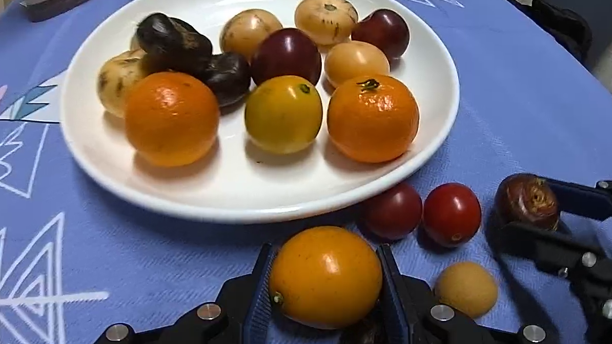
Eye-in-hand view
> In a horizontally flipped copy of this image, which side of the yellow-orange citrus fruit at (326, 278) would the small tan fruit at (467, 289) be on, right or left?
left
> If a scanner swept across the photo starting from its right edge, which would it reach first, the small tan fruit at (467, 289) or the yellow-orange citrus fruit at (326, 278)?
the small tan fruit
